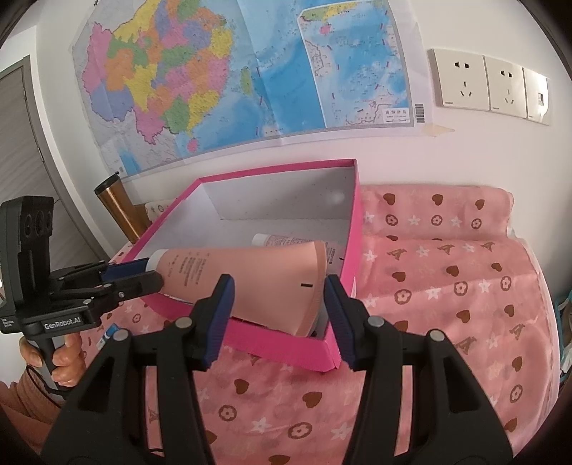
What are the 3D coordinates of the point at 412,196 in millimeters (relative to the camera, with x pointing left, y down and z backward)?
(-200, -42, -281)

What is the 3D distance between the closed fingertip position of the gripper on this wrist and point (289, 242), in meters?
0.17

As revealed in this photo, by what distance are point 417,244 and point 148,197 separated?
27.30 inches

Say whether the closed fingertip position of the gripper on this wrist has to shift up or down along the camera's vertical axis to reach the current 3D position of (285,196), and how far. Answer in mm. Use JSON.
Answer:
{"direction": "up", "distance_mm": 82}

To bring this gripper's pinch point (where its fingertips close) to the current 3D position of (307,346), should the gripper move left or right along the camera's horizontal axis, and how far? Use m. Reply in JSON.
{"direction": "right", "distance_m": 0.019}

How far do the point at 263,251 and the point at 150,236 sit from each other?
25.4cm

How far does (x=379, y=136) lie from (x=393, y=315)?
0.780 ft

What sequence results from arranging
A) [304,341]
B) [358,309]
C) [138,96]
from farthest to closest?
[138,96], [304,341], [358,309]

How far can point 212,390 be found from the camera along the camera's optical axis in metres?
0.19

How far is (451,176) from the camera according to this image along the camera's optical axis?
0.831 feet

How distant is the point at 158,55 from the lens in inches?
11.61

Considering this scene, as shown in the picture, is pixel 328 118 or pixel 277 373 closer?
pixel 277 373

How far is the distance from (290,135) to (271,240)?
0.17 metres

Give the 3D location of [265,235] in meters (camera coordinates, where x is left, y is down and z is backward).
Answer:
(0.018, 0.015, -0.320)

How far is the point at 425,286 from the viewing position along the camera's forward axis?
210 mm

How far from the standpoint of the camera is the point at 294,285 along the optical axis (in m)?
0.12

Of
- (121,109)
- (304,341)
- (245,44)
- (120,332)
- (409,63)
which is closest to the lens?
(120,332)

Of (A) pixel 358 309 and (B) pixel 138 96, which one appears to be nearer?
(A) pixel 358 309

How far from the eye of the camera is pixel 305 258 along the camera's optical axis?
0.13m

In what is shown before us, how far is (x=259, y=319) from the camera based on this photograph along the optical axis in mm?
123

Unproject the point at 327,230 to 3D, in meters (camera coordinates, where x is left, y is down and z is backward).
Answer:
(-0.078, 0.009, -0.338)

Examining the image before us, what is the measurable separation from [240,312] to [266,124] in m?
0.30

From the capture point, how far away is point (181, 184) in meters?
0.50

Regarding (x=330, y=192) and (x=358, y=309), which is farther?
(x=330, y=192)

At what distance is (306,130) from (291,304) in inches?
10.80

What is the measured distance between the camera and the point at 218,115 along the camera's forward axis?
34.8 cm

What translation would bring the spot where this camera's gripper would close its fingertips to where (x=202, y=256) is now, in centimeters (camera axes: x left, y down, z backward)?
(5.7, -1.3, -2.8)
